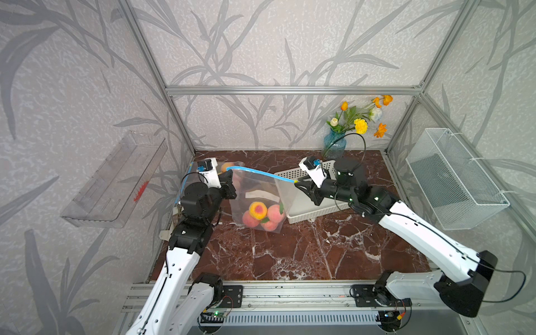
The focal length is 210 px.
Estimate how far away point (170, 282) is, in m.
0.436
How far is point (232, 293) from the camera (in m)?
0.750
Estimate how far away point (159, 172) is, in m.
0.956
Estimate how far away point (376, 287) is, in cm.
68.3
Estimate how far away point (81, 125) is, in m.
0.585
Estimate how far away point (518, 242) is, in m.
0.594
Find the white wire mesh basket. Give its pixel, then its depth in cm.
(468, 201), 60.8 cm
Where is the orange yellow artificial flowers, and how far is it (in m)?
(356, 120), 0.946 m
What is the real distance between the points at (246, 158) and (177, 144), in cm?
37.6
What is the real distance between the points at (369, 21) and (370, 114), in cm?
40.6
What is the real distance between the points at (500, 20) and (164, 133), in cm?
133.5
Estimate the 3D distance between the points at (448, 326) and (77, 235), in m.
1.199
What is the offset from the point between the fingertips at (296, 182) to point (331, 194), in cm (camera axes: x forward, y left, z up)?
-10.4, -9.1, -2.7
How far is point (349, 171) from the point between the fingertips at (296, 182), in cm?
22.0
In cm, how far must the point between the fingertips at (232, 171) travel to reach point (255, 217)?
22.8
